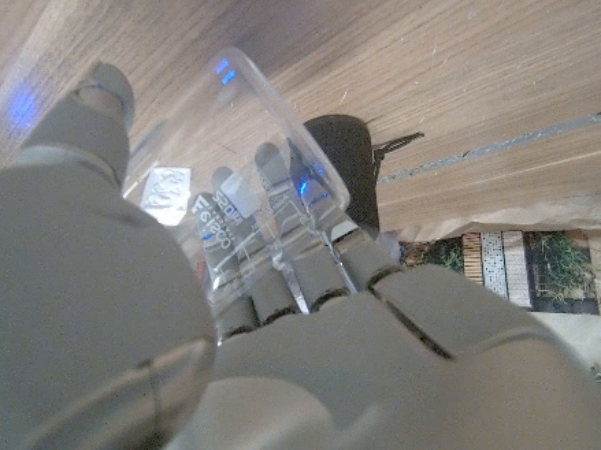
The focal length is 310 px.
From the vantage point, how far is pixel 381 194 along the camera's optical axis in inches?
18.55

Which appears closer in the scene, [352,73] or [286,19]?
[286,19]

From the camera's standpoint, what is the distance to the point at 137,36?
7.49 inches

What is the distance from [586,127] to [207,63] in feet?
1.222

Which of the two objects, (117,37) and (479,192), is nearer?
(117,37)

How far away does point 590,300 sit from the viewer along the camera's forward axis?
488 millimetres

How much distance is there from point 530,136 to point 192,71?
0.338 m

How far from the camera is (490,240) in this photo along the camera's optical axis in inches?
22.44

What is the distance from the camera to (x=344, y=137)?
0.908 feet

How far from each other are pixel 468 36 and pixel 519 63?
0.057 m

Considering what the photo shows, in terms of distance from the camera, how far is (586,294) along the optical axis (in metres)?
0.493

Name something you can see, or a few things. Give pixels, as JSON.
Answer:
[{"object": "beaker", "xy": [243, 164]}]

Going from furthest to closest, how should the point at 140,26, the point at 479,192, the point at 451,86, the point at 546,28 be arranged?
1. the point at 479,192
2. the point at 451,86
3. the point at 546,28
4. the point at 140,26

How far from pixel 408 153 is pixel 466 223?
31.0cm

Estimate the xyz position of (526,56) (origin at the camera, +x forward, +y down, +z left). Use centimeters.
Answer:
(23.7, -10.9, -15.9)

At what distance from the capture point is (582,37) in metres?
0.226

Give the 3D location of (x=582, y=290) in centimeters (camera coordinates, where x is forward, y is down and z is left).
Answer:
(49.5, 9.3, -42.3)

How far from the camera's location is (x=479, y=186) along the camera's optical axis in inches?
18.34
